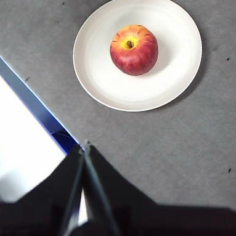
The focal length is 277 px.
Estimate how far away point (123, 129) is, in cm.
43.4
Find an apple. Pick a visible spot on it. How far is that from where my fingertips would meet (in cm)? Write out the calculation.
Where the fingertips would meet: at (87, 150), depth ~ 13.4 cm
Apple: at (134, 49), depth ~ 39.4 cm
Ahead = object depth - fingertip depth = 39.4 - 13.4 = 26.0 cm
Right of the fingertips ~ 6.7 cm
Down from the fingertips ~ -9.2 cm
Straight-line distance = sqrt(ahead**2 + right**2 + down**2) = sqrt(26.0**2 + 6.7**2 + (-9.2)**2) = 28.4 cm
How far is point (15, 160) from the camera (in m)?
0.452
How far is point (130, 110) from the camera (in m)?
0.420
